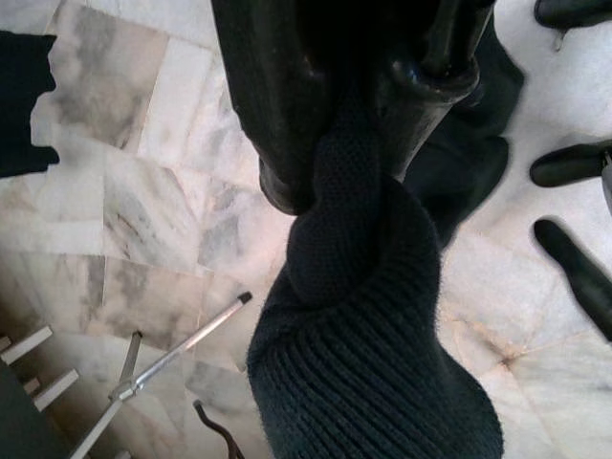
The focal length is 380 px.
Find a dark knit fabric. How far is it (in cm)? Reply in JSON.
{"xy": [354, 378], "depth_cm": 5.4}
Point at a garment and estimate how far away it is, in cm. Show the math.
Pixel: (22, 57)
Endpoints: (29, 35), (29, 172)
Apparent size = 172 - 35 = 137 px
Real size ~ 28.8 cm
Depth = focal length * real size / apparent size = 380 * 28.8 / 137 = 79.9 cm
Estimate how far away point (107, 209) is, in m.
1.039
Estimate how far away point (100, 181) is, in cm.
101.1
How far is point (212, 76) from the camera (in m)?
0.838
